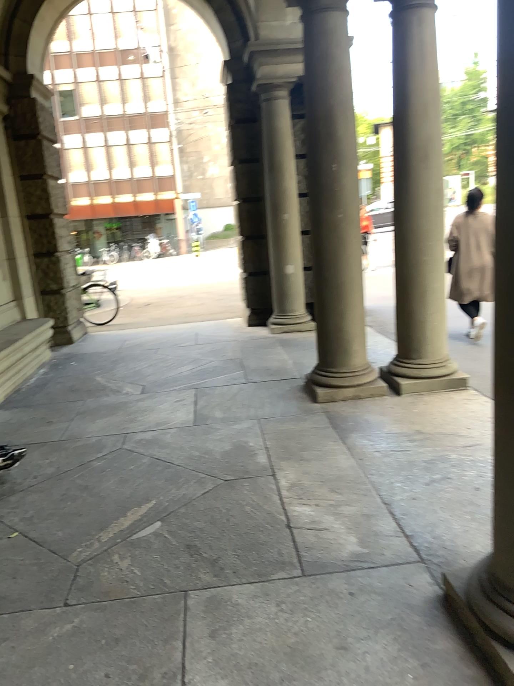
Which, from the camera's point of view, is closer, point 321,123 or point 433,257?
point 321,123

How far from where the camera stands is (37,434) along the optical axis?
4262 mm

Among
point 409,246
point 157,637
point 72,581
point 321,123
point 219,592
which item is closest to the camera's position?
point 157,637

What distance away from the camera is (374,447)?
360 cm

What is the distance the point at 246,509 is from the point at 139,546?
572 millimetres

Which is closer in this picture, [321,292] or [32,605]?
[32,605]

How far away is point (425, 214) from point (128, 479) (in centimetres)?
300

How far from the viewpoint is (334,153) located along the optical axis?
4.33m

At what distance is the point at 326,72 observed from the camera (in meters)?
4.22

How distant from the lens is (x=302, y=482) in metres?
3.19

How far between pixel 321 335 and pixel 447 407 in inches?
44.2

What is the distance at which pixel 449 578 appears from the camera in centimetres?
212

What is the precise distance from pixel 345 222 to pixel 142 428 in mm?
2213

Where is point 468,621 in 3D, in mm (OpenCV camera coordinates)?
(718, 965, 1930)

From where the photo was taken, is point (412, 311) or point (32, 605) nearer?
point (32, 605)

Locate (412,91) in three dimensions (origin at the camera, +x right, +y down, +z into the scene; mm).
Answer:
(1178, -1838, 4305)

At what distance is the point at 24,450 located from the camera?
3941mm

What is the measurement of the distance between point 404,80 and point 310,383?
2.41 meters

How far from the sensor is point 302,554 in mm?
2510

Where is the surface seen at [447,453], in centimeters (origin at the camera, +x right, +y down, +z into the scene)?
(115, 70, 343)

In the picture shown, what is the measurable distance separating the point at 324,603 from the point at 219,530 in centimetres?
72

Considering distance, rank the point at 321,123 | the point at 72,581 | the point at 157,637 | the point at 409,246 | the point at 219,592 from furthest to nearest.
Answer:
the point at 409,246 > the point at 321,123 > the point at 72,581 > the point at 219,592 > the point at 157,637

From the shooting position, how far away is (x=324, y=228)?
4441 mm
